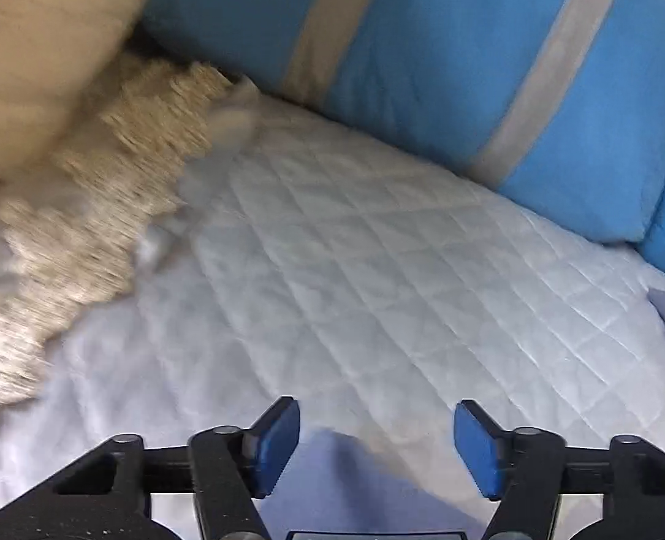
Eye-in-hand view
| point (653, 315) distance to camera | 15.0 inches |
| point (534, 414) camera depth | 10.3 inches |
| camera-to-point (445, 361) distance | 10.9 inches |
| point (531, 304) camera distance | 13.5 inches |
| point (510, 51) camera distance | 14.5 inches |
